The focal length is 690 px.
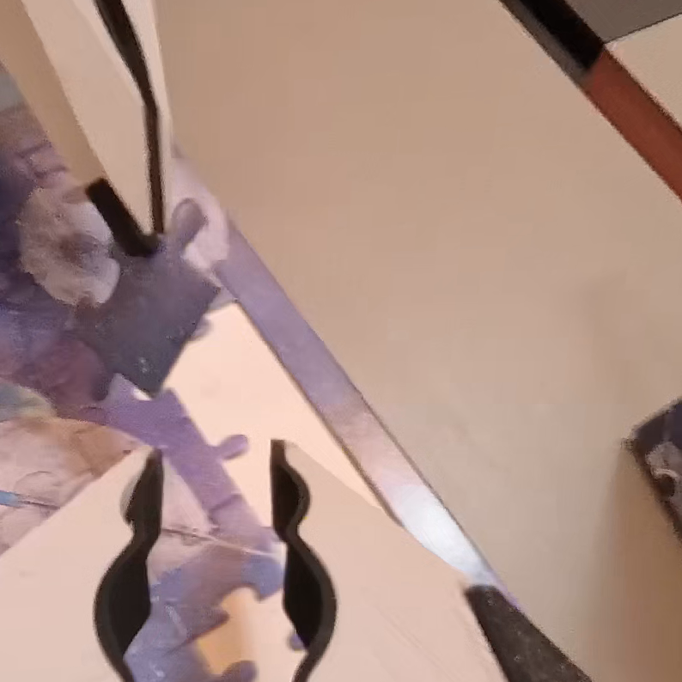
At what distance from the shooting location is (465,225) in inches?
9.54

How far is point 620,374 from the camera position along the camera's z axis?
22.0 centimetres

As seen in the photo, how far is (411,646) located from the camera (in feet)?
0.265

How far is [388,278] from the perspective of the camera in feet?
0.743

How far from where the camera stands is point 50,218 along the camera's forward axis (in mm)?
220

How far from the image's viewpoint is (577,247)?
24.3cm

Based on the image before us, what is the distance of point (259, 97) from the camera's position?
10.24 inches

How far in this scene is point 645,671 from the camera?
0.561 ft
